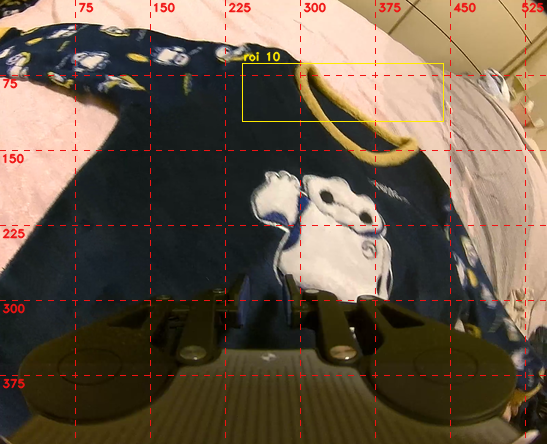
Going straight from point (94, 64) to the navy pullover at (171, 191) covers 8.0 in.
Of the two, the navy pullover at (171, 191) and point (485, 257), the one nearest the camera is the navy pullover at (171, 191).
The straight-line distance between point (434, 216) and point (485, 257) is 9.8 in.
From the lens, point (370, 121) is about 13.5 in away.
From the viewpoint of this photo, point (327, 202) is 9.4 in away.
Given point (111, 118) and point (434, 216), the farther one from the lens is point (434, 216).
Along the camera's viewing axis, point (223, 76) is 10.3 in out.
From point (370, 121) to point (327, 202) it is 7.7 in.
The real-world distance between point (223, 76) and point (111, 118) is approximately 5.4 in.
